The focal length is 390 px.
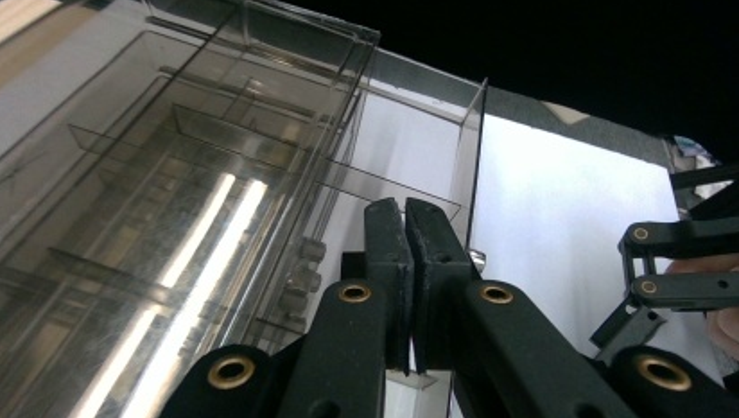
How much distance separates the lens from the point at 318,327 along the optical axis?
6.5 cm

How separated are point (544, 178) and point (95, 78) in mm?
303

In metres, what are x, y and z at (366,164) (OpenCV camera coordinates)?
(-0.002, -0.032, 0.282)

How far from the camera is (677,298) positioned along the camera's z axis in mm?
143

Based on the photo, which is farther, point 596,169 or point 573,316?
point 596,169

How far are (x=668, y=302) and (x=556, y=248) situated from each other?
0.133m

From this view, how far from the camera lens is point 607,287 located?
26.5 cm

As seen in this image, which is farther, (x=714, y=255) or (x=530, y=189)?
(x=530, y=189)

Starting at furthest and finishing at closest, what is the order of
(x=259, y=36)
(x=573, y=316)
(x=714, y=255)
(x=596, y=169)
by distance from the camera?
(x=596, y=169) → (x=573, y=316) → (x=259, y=36) → (x=714, y=255)

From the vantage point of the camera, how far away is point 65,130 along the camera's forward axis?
18.5 cm

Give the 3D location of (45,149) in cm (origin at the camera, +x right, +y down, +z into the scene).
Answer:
(-15.0, -2.7, 17.7)

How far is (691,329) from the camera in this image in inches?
10.27

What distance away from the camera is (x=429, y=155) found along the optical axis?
0.981 feet

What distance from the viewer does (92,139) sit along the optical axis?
19.7 centimetres

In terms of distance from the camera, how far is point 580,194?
30.7 centimetres

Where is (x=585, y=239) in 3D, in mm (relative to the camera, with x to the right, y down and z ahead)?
(158, 22, 284)

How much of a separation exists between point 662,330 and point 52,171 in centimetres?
36.3

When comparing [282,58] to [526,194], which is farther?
[526,194]

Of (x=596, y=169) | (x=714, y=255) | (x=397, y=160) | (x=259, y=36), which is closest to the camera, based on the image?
(x=714, y=255)

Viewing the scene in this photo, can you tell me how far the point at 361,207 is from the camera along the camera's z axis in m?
0.261

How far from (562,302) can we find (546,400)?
0.231 metres

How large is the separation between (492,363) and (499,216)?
23.2 cm

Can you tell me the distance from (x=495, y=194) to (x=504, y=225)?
0.026m
